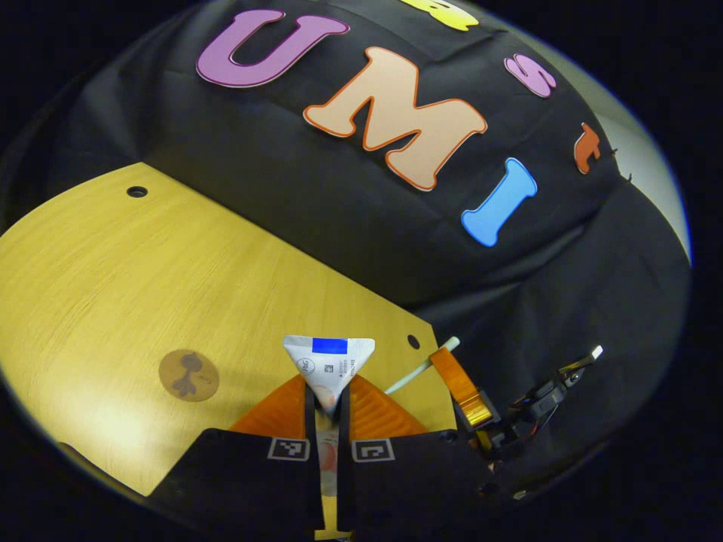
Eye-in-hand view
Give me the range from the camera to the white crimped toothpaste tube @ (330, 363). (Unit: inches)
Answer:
The estimated depth of the white crimped toothpaste tube @ (330, 363) from the camera is 4.5 in.
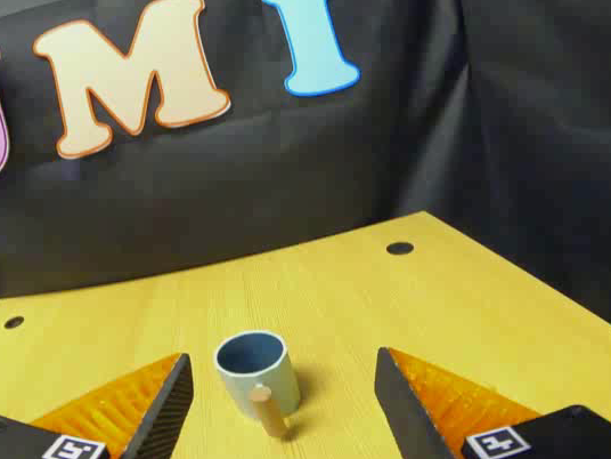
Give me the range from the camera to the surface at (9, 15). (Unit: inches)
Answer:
The estimated depth of the surface at (9, 15) from the camera is 17.2 in.
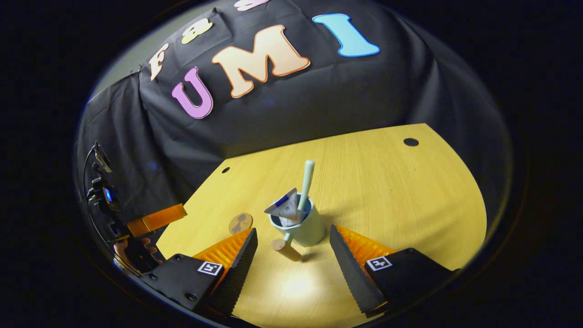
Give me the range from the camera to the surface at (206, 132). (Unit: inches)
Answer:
The estimated depth of the surface at (206, 132) from the camera is 27.8 in.
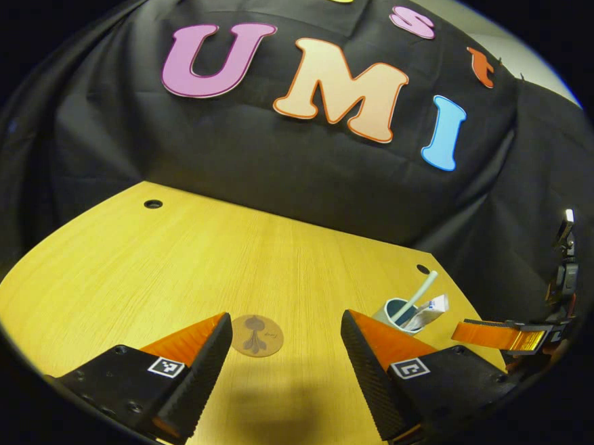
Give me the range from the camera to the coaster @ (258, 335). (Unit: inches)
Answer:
The estimated depth of the coaster @ (258, 335) from the camera is 10.9 in.
